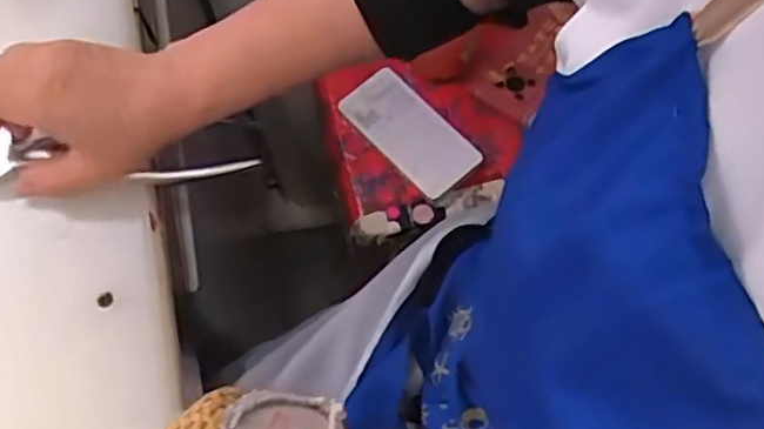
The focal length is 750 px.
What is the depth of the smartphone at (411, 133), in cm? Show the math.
Edges: (360, 84), (460, 181)
Real size parallel to the image plane ≈ 13.5 cm
Size in the image = √((460 − 360)² + (181 − 84)²) = 139 px
Distance = focal length × real size / size in the image = 750 × 13.5 / 139 = 72.8 cm
